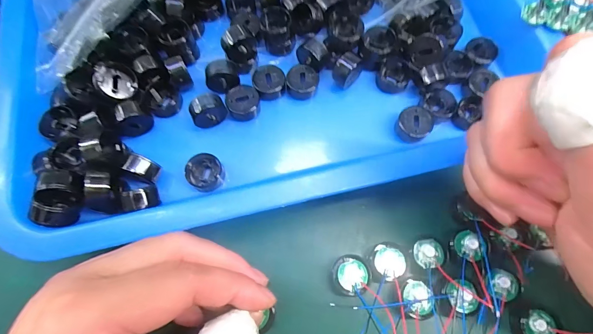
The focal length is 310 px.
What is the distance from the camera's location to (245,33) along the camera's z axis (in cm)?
19.6

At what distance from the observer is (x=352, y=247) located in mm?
179

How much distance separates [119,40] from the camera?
0.632 ft

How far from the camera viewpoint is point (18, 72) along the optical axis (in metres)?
0.178

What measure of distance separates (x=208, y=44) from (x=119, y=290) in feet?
0.569

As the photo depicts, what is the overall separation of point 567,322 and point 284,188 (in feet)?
0.521

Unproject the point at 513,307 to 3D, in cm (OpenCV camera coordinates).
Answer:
(11.8, 7.7, 16.9)

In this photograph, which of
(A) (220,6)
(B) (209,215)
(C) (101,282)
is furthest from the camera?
(A) (220,6)

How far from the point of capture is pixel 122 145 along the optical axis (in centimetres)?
18.1

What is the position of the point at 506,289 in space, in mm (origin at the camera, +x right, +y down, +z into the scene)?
(109, 64, 162)

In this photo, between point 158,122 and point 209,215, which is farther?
point 158,122

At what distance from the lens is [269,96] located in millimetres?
204

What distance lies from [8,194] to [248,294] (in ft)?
0.427

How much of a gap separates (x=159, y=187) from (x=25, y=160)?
70 mm

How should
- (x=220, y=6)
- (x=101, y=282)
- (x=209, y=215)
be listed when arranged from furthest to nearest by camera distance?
(x=220, y=6) → (x=209, y=215) → (x=101, y=282)

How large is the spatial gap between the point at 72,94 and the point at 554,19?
0.288m

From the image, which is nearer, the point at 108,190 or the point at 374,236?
the point at 108,190

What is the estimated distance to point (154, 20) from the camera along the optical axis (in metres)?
0.198

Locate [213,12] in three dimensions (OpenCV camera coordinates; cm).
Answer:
(-6.1, -11.3, 22.7)

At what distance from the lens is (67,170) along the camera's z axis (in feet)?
0.554

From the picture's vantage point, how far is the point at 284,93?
0.207 meters

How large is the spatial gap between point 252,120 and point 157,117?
0.059 metres

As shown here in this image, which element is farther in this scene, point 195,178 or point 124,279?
point 195,178
